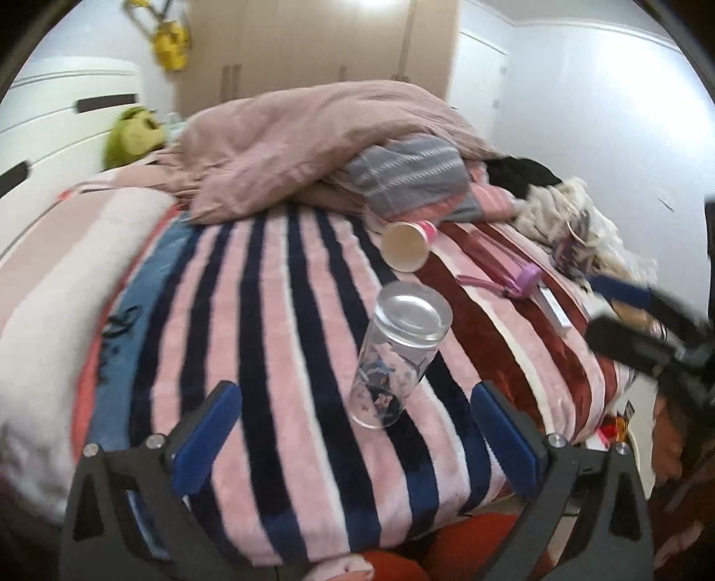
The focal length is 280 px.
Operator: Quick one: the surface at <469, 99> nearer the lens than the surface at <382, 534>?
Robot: No.
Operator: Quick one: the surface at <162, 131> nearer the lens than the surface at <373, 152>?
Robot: No.
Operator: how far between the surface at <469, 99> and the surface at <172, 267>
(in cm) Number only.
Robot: 331.9
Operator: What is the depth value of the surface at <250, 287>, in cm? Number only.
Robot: 37.0
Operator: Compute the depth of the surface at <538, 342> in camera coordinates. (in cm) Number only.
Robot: 35.8
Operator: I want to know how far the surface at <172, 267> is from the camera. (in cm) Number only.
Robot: 38.3
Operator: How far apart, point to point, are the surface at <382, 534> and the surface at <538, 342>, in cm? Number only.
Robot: 34.8
